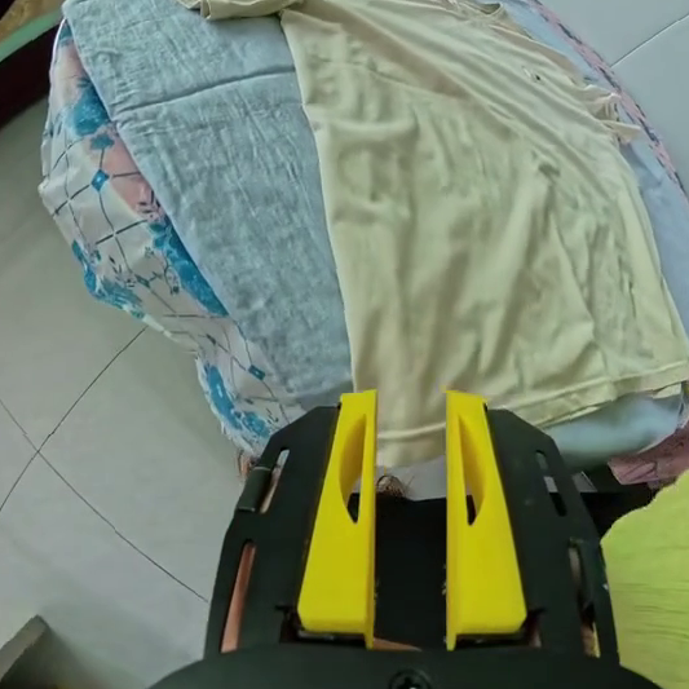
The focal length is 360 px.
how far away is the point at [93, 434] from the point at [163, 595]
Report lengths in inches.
About 22.9 inches.
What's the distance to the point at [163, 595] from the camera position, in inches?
About 38.4 inches.
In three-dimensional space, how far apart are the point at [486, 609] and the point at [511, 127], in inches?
About 24.3 inches.
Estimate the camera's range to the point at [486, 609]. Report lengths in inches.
About 2.0 inches.
